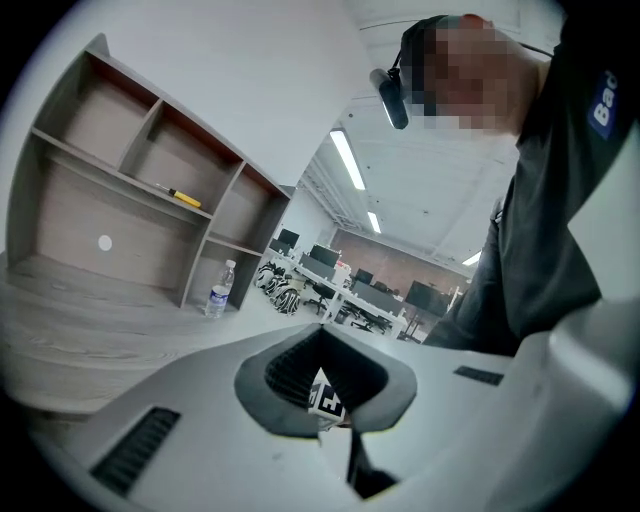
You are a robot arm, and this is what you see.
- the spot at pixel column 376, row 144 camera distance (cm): 183.4
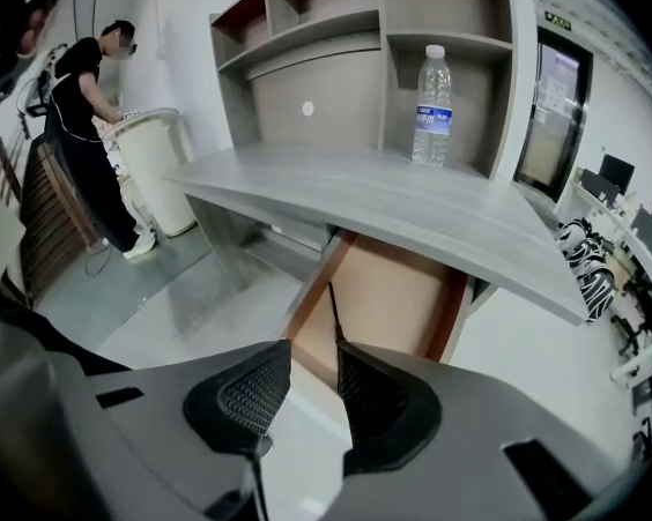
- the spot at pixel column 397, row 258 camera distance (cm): 25.1
